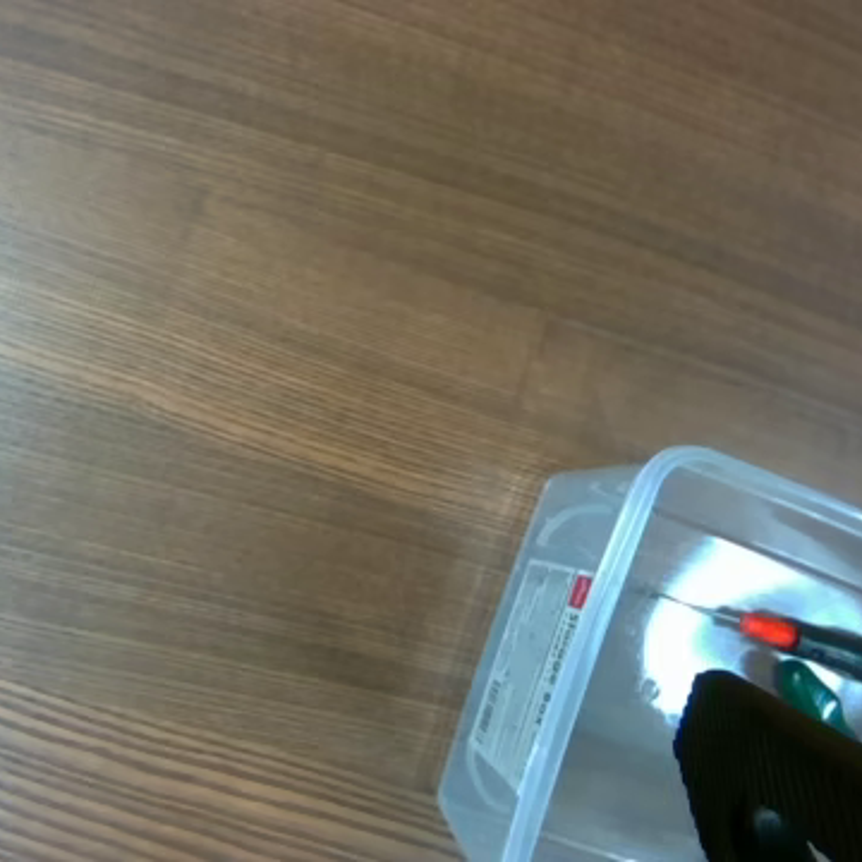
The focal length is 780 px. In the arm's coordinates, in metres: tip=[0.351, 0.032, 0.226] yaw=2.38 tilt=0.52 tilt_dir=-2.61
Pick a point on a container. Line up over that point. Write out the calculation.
Container: at (693, 527)
Going straight down, the gripper lands at: (228, 539)
Error right in the picture ~ 0.217 m
Error up in the picture ~ 0.004 m
Picture right, in the arm's axes = (cos(yaw), sin(yaw)) = (cos(2.38), sin(2.38)) = (-0.724, 0.690)
Picture up, in the arm's axes = (-sin(yaw), cos(yaw)) = (-0.690, -0.724)
Move = error right * picture right + error up * picture up = 0.217 * (-0.724, 0.690) + 0.004 * (-0.690, -0.724) = (-0.160, 0.147) m
New position = tip + move = (0.351, 0.032) + (-0.160, 0.147) = (0.191, 0.179) m
Length of the move = sqrt((-0.160)**2 + 0.147**2) = 0.217 m
Lined up before the move (within 0.02 m)? 0.217 >= 0.02, so no
